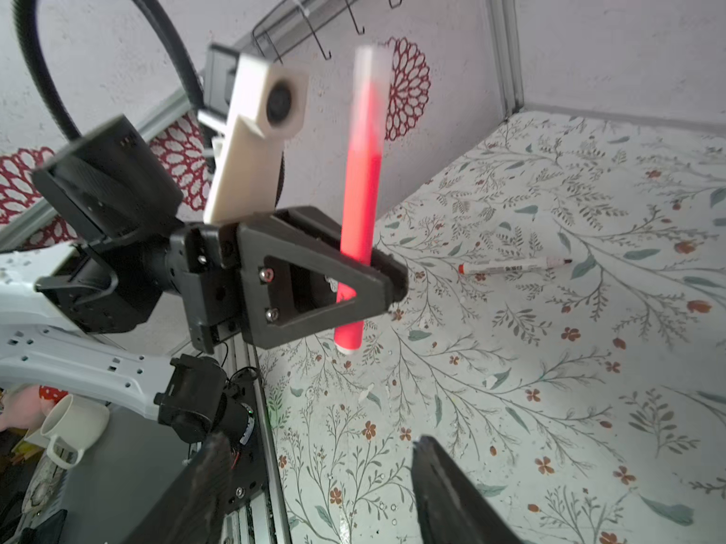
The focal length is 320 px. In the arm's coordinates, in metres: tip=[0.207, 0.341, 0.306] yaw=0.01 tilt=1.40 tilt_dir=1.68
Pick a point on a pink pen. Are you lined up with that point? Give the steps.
Pink pen: at (373, 59)
Going straight down, the gripper lands: below the picture
Error right in the picture: about 0.059 m
Error up in the picture: about 0.096 m
Picture right, in the arm's axes = (cos(yaw), sin(yaw)) = (cos(0.01), sin(0.01)) = (1.000, 0.010)
Picture up, in the arm's axes = (-sin(yaw), cos(yaw)) = (-0.010, 1.000)
Move = error right * picture right + error up * picture up = 0.059 * (1.000, 0.010) + 0.096 * (-0.010, 1.000) = (0.058, 0.097) m
New position = tip + move = (0.207, 0.341) + (0.058, 0.097) = (0.265, 0.438) m
Length of the move = sqrt(0.058^2 + 0.097^2) = 0.113 m
Lined up (within 0.02 m)? 0.113 >= 0.02, so no
